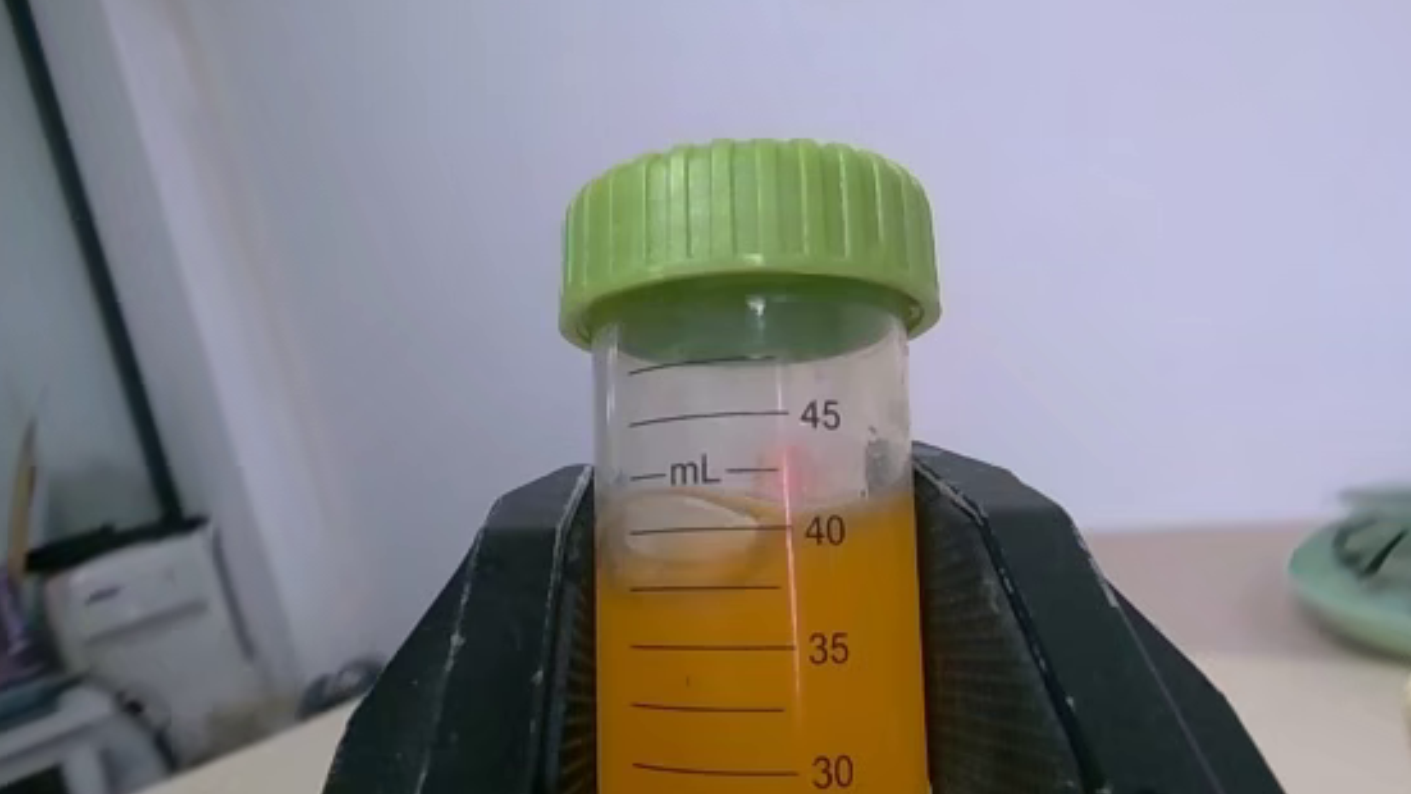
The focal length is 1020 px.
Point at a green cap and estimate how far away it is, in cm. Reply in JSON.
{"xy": [728, 206], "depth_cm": 7.8}
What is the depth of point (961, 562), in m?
0.080
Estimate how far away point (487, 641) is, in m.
0.068
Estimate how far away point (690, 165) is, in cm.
7.9
